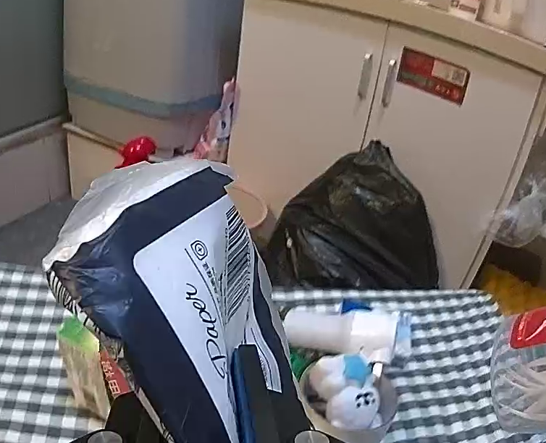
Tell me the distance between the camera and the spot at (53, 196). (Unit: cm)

Approximately 139.6 centimeters.

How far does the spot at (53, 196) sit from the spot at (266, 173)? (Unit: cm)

Approximately 77.3 centimeters.

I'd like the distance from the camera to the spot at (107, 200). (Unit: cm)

Approximately 8.4 centimeters.

